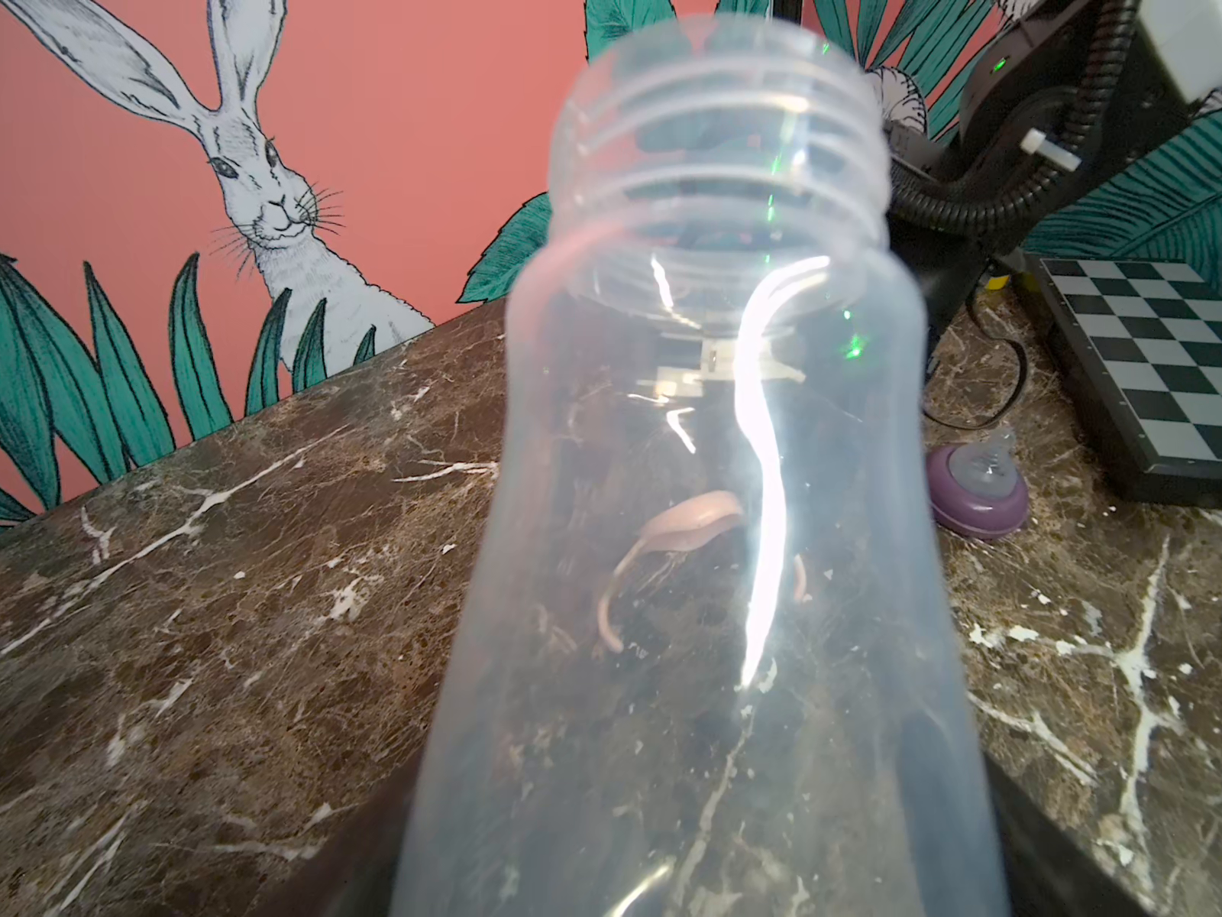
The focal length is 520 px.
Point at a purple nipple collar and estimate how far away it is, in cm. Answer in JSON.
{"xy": [977, 495], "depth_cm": 32.2}
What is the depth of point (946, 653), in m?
0.272
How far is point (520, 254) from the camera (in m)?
0.614
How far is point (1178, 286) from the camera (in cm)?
46.5
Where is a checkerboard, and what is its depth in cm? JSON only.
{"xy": [1201, 381], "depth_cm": 37.7}
